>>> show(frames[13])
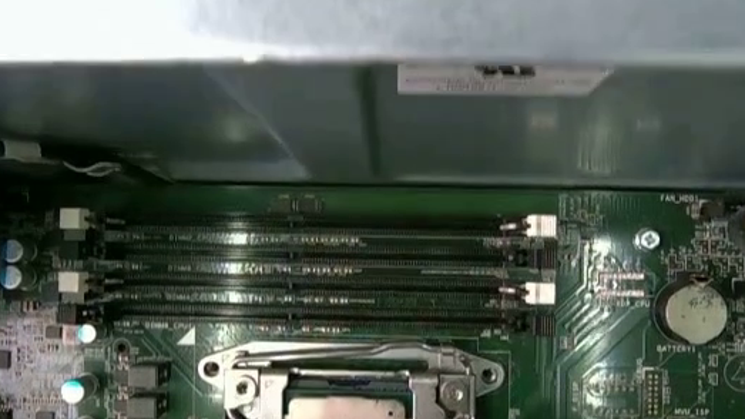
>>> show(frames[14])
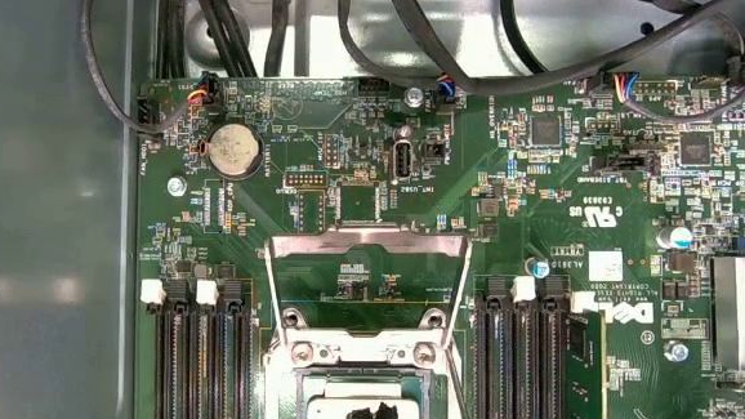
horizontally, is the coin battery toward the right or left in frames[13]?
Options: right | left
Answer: right
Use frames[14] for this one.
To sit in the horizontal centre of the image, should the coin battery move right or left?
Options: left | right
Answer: right
